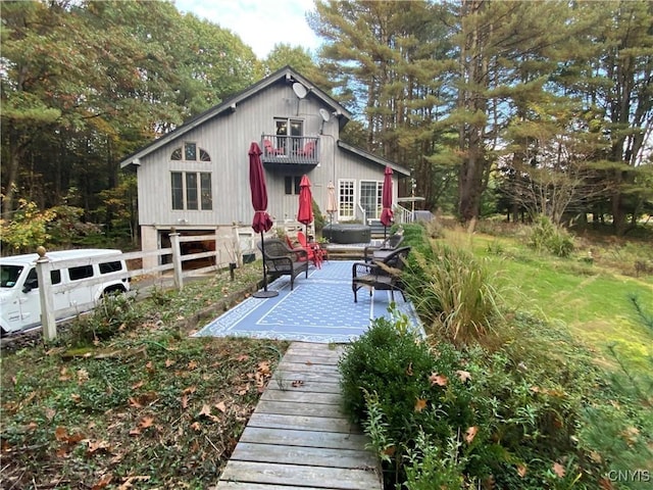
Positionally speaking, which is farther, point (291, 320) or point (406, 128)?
point (406, 128)

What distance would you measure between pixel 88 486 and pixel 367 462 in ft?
5.68

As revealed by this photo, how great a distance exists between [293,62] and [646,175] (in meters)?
23.4

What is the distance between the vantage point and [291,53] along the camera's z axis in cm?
2627

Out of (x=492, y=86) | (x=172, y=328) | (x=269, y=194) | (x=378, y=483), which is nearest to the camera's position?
(x=378, y=483)

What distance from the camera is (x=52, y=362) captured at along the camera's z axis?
3383mm

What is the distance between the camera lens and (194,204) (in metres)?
14.5

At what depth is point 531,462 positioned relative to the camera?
2.06 meters

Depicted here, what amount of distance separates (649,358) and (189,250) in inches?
726

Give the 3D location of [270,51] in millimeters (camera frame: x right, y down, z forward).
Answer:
(-4684, -16287, 27016)

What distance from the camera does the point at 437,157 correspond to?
674 inches

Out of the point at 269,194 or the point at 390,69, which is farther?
the point at 390,69

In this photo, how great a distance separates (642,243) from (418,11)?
16.9 m

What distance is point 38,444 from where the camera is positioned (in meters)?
2.29

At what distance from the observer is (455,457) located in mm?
1798

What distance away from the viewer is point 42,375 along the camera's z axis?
316cm

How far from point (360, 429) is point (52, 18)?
17.0 m

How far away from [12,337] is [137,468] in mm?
4940

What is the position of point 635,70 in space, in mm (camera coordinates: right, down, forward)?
(16255, -9162, 16891)

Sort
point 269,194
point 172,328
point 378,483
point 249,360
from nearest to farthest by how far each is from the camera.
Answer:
1. point 378,483
2. point 249,360
3. point 172,328
4. point 269,194

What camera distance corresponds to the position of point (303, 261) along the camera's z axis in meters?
7.00

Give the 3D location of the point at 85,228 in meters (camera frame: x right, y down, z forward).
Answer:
(-11.12, -0.78, 14.77)

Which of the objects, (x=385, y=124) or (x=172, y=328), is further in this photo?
(x=385, y=124)
